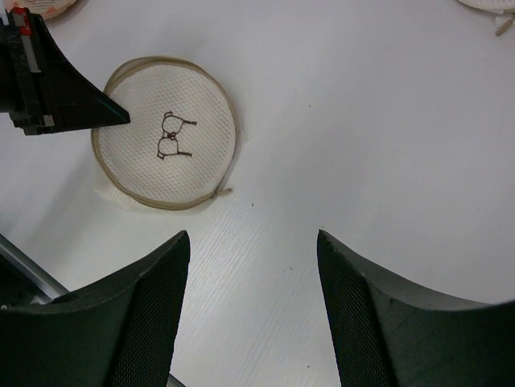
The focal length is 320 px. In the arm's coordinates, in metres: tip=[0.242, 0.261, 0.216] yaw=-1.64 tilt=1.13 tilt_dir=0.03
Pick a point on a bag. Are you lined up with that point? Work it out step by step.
Bag: pixel (192, 97)
Spot straight below the gripper: (290, 259)
Error right in the image ≈ -0.103 m
Error up in the image ≈ 0.183 m
Image right, in the arm's axes = (cos(yaw), sin(yaw)) = (cos(-1.64), sin(-1.64)) = (-0.069, -0.998)
Image up, in the arm's axes = (-sin(yaw), cos(yaw)) = (0.998, -0.069)
Move = error right * image right + error up * image up = -0.103 * (-0.069, -0.998) + 0.183 * (0.998, -0.069) = (0.190, 0.090) m
Target = tip + move = (0.242, 0.261) + (0.190, 0.090) = (0.432, 0.351) m
Length of the move = sqrt(0.190^2 + 0.090^2) = 0.210 m
Lined up (within 0.02 m)? 0.210 >= 0.02, so no
